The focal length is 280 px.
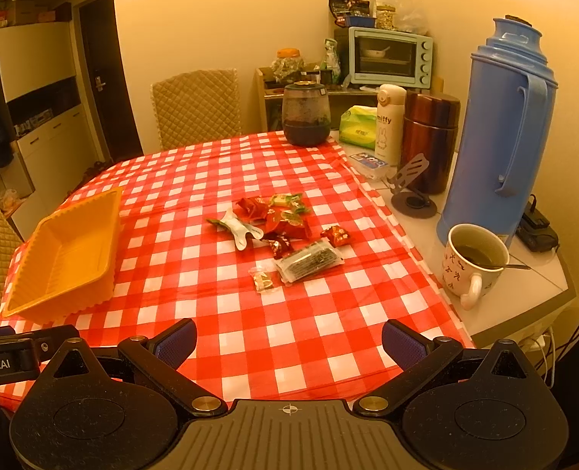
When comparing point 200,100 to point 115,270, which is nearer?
point 115,270

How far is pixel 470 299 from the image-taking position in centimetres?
26.9

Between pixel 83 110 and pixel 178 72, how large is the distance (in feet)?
7.07

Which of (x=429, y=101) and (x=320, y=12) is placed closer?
(x=429, y=101)

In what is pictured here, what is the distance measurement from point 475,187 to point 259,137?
63.9 centimetres

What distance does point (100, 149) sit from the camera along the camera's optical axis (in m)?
2.80

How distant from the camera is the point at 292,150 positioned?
28.36 inches

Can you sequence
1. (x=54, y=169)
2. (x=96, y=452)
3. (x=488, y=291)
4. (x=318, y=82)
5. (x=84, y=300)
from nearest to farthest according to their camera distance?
(x=96, y=452) → (x=488, y=291) → (x=84, y=300) → (x=318, y=82) → (x=54, y=169)

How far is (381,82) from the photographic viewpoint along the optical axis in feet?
4.01

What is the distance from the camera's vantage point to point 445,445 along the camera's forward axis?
0.04m

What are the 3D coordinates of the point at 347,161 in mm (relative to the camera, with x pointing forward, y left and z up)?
(618, -130, 166)

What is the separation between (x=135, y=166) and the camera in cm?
75.9

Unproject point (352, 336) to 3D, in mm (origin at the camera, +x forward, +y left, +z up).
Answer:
(299, -71, -112)

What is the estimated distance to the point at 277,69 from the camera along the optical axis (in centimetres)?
126.9

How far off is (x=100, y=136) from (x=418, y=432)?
378.4 cm

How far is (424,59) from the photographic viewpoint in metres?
1.14

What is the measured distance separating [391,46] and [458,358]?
1519 millimetres

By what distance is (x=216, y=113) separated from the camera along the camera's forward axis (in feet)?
4.28

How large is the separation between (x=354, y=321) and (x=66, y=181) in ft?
10.08

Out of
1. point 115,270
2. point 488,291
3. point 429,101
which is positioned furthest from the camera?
point 429,101

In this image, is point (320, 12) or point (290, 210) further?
point (320, 12)

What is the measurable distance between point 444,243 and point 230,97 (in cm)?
123.5

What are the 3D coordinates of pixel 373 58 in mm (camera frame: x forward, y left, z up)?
(1170, -410, 876)
